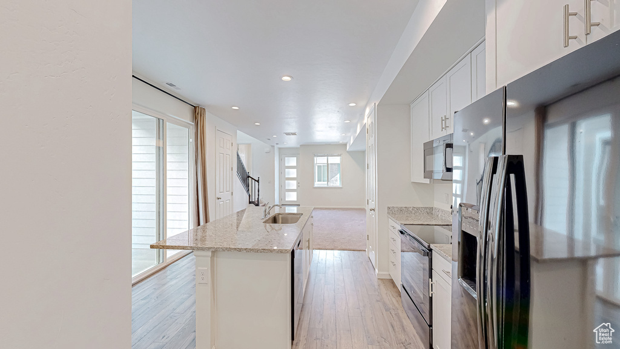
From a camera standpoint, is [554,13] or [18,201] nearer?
[18,201]

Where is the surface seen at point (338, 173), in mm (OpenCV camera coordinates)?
(1115, -35, 9664)

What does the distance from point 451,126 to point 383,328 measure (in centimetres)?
187

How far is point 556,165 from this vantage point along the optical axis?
0.59 meters

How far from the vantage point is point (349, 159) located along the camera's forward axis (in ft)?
31.4

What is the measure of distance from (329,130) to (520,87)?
5.78 m

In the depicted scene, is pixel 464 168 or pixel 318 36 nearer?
pixel 464 168

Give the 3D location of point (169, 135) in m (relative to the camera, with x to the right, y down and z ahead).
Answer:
(-2.17, -0.61, 3.87)

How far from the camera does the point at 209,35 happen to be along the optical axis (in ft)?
6.80

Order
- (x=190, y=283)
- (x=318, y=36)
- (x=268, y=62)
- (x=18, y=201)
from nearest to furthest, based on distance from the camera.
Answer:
(x=18, y=201)
(x=318, y=36)
(x=268, y=62)
(x=190, y=283)

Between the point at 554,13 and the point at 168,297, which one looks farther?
the point at 168,297

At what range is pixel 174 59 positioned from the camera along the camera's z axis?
8.27 feet

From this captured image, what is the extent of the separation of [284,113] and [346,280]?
3.02 m

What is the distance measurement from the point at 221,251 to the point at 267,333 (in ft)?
2.27

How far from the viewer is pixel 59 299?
15.3 inches

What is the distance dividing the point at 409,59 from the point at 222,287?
227 centimetres

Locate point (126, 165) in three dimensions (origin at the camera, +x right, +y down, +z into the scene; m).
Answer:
(-0.40, -0.02, 0.55)

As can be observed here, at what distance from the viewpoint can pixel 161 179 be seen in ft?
11.8

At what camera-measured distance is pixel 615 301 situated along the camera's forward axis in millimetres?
478

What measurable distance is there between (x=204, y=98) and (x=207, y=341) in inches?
127

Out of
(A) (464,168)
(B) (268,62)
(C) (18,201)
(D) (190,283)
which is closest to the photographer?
(C) (18,201)

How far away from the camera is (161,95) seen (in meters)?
3.47

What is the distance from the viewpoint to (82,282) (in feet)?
1.42
